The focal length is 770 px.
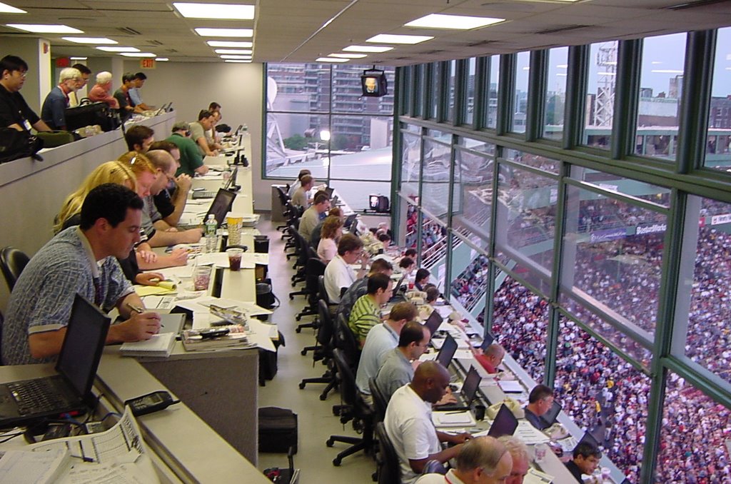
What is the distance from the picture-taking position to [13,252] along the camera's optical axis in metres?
3.57

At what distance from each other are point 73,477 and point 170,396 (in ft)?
1.73

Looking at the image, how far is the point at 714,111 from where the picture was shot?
5.42 meters

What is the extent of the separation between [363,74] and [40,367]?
1246 centimetres

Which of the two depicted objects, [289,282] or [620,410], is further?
[289,282]

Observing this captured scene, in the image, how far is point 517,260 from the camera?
9.09 m

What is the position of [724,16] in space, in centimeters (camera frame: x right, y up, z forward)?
(198, 124, 422)

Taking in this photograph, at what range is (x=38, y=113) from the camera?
10.2 m

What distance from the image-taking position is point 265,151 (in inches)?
696

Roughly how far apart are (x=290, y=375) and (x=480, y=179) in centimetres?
447

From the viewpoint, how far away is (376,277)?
5.92 metres

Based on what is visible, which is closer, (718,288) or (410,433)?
(410,433)

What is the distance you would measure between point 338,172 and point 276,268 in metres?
5.93

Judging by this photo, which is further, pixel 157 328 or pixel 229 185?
pixel 229 185

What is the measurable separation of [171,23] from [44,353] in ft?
14.7

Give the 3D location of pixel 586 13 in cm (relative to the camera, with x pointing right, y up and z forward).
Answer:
(124, 129, 432)

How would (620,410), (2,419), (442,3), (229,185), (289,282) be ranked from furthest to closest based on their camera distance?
1. (289,282)
2. (229,185)
3. (620,410)
4. (442,3)
5. (2,419)

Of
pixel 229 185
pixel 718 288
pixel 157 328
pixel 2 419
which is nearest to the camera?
pixel 2 419

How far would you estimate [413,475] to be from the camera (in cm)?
446

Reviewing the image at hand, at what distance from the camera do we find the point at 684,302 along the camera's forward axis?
225 inches

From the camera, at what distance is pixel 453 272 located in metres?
12.1

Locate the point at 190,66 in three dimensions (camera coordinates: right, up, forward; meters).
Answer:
(-3.96, 3.98, 17.41)

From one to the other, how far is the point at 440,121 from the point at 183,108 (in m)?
6.99
